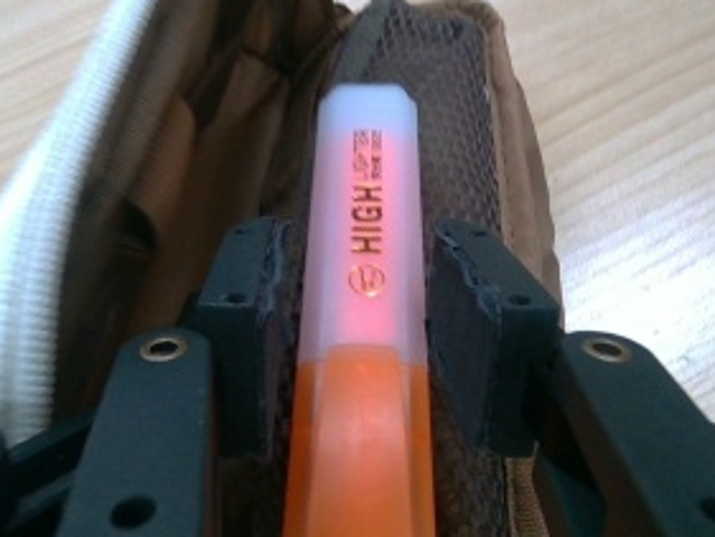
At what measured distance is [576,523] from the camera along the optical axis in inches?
2.70

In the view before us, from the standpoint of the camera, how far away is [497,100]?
17.1 cm

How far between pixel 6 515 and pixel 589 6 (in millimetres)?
275

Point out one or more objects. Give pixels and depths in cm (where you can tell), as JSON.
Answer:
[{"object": "highlighter", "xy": [367, 349]}, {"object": "open brown pencil case", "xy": [494, 120], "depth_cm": 16.6}]

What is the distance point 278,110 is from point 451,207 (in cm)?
10.2

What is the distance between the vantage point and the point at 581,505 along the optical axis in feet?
0.23

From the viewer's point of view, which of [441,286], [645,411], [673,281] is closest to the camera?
[645,411]

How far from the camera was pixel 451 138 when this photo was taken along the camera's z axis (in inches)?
6.27

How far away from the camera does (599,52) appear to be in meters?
0.23

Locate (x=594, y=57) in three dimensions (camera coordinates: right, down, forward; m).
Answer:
(0.095, -0.085, 0.230)

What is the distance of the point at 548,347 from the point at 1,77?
331 millimetres

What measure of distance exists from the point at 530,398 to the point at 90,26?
328 mm

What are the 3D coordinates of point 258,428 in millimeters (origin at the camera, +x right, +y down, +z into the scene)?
(-15, 24, 82)

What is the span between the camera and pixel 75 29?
0.31 meters

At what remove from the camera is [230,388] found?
3.11 inches

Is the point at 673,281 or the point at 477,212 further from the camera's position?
the point at 673,281

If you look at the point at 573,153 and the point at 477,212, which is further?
the point at 573,153

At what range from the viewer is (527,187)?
0.512ft
